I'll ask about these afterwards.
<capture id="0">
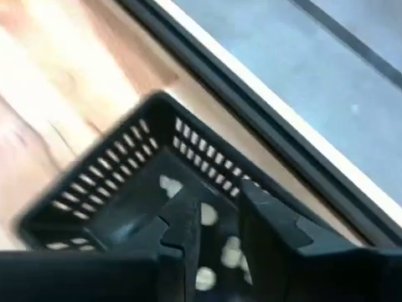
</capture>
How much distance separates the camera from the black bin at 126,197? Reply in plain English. The range from the camera to the black bin at 126,197 is 19.5 centimeters.
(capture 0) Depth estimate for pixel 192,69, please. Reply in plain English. In camera coordinates, pixel 192,69 has a depth of 22.9 centimeters.
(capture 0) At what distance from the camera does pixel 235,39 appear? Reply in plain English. From the lens, pixel 235,39 is about 131.4 centimeters away.
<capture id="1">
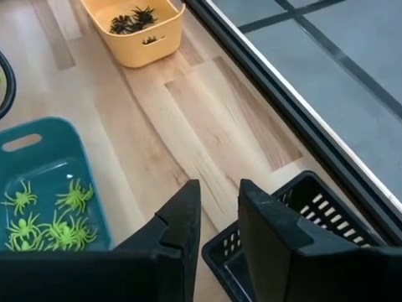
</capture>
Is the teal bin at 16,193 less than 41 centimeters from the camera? Yes.
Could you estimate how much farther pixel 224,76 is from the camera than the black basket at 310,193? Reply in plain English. Pixel 224,76 is farther from the camera than the black basket at 310,193 by 11.6 centimeters.
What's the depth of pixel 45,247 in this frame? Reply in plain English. The range from the camera to pixel 45,247 is 23.4 centimeters.
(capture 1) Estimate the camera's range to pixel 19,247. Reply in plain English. The camera sees pixel 19,247 at a depth of 23.4 centimeters.
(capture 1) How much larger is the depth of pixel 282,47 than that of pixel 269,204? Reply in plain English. Pixel 282,47 is more remote from the camera than pixel 269,204 by 153.6 centimeters.
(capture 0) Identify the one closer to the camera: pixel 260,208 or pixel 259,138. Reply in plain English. Between pixel 260,208 and pixel 259,138, the one closer to the camera is pixel 260,208.
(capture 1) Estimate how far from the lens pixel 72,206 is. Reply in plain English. In camera coordinates, pixel 72,206 has a depth of 25.3 centimeters.
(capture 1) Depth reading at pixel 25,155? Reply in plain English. The range from the camera to pixel 25,155 is 25.6 centimeters.
